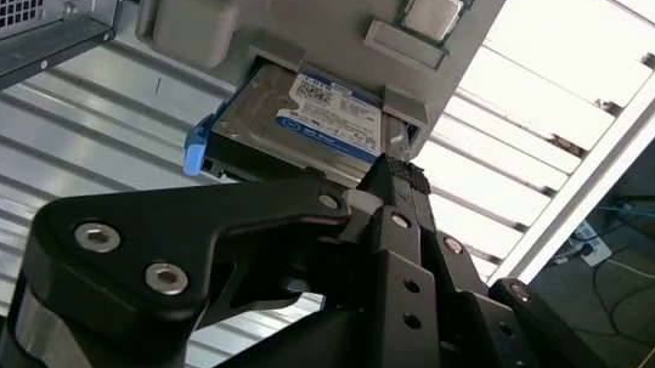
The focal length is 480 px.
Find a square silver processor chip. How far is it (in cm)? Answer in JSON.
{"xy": [432, 13], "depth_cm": 31.2}
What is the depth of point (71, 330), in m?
0.071
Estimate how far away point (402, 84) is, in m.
0.347
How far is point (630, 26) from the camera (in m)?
0.328
